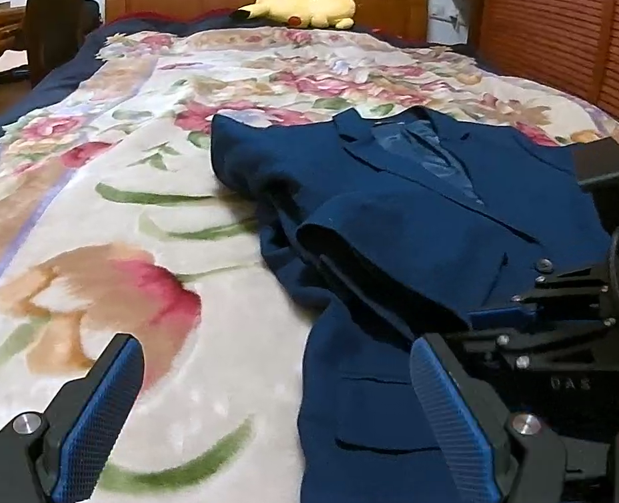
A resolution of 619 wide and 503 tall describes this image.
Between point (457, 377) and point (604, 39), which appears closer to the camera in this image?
point (457, 377)

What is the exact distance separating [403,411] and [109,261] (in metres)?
0.229

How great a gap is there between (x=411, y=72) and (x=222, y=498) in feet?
3.716

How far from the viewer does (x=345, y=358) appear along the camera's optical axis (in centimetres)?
22.1

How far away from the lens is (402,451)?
7.12 inches

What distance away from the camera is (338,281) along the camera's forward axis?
25.3 centimetres

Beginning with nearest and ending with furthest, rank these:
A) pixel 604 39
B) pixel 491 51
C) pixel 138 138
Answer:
pixel 138 138
pixel 604 39
pixel 491 51

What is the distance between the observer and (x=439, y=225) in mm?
305

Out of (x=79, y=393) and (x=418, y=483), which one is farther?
(x=418, y=483)

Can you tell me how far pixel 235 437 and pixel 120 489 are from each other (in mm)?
63

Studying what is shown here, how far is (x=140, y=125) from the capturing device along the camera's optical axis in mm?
528

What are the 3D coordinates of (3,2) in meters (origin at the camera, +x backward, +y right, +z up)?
(-1.244, -1.393, 1.150)

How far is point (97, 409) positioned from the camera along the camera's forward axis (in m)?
0.072

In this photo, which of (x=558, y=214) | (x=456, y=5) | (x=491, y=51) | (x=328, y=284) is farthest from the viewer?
(x=456, y=5)

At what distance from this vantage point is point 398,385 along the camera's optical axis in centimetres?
21.2

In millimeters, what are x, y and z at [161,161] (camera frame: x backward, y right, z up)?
(-432, -165, 101)

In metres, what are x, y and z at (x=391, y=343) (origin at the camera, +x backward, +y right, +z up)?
(-0.236, 0.049, -0.054)

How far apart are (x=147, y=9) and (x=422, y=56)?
1112mm

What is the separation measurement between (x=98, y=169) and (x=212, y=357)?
29.7cm

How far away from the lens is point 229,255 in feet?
1.009

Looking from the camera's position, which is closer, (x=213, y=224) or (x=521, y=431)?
(x=521, y=431)

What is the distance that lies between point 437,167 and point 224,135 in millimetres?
262

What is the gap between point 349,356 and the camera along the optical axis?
8.77 inches
